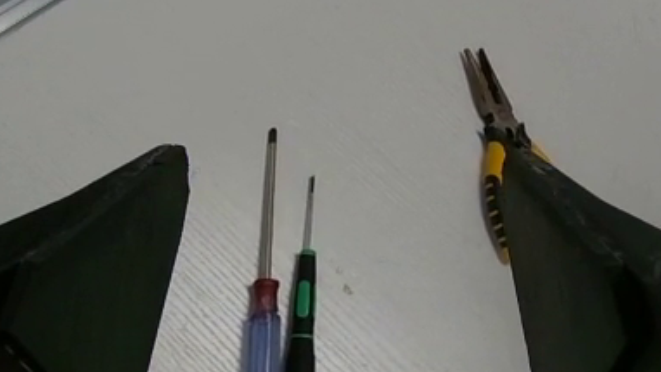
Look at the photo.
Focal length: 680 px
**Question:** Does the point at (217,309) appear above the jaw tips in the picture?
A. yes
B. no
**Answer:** B

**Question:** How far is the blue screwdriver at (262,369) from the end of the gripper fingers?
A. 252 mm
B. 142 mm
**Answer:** A

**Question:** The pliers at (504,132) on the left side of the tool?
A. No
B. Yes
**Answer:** A

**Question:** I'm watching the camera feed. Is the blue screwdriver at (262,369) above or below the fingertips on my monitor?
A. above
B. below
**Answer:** B

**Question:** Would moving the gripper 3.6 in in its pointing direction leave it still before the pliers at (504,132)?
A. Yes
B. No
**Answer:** A

